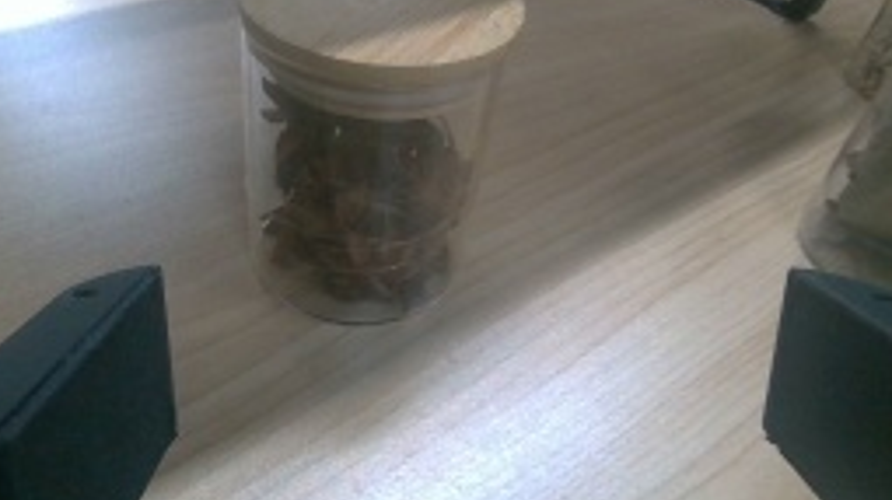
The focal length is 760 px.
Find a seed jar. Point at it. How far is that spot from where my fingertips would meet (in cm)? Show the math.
Where the fingertips would meet: pixel (469, 309), depth ≈ 11.4 cm
Seed jar: pixel (383, 19), depth ≈ 16.8 cm
Ahead = object depth − fingertip depth = 16.8 − 11.4 = 5.4 cm
Right of the fingertips ≈ -1.5 cm
Down from the fingertips ≈ -6.1 cm
Total distance = √(ahead² + right² + down²) = √(5.4² + (-1.5)² + (-6.1)²) = 8.3 cm
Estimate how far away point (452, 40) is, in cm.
16.5
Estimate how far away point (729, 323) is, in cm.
23.3
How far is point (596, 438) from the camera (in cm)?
19.8
